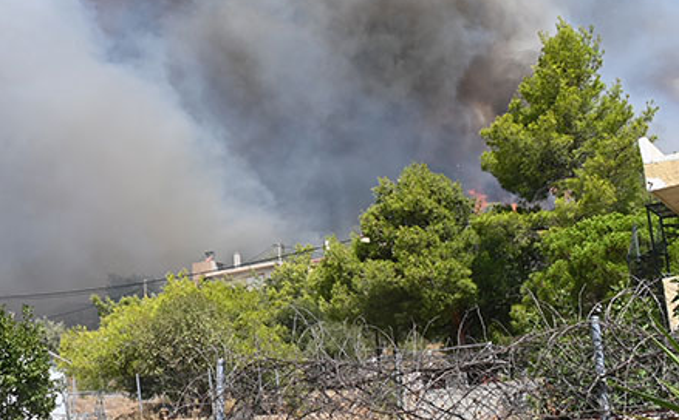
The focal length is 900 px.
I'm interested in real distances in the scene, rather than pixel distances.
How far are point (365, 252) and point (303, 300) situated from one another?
7.50m

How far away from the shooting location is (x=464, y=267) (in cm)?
2986

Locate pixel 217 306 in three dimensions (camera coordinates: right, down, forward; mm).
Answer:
(-5045, 3998, 36735)

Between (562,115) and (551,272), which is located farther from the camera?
(562,115)

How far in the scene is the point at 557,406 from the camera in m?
6.55

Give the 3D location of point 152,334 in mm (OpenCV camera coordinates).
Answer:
(-7297, 4877, 34443)

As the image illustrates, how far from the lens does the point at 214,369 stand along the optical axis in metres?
7.43

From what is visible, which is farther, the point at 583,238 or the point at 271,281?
the point at 271,281

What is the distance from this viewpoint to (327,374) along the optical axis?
23.4 ft

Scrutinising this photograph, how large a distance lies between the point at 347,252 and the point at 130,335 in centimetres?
983

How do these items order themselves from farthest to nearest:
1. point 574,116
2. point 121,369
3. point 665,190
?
point 121,369
point 574,116
point 665,190

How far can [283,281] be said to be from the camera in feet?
182

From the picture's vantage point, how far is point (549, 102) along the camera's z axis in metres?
30.0

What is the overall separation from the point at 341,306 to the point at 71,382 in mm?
20415

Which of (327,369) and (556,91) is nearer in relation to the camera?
(327,369)

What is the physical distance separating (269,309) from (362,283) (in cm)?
1315

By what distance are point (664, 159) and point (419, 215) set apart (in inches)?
471

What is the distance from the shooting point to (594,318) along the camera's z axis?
242 inches

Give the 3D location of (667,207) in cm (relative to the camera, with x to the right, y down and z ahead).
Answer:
(730, -4, 2155)

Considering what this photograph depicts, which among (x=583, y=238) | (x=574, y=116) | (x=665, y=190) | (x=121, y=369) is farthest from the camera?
(x=121, y=369)

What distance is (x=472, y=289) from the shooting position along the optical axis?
2948 centimetres

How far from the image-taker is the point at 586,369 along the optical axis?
6253mm

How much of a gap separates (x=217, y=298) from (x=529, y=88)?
1602 centimetres
